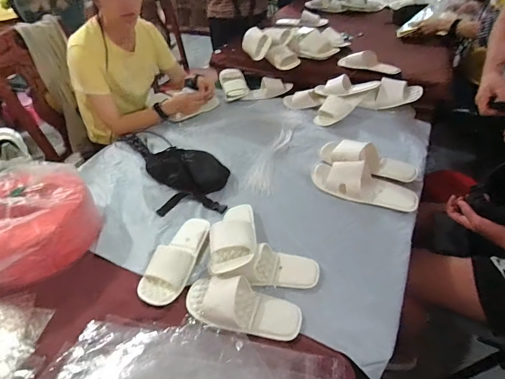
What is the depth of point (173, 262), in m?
0.70
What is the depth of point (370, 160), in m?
0.89
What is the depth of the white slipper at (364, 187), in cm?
85.9
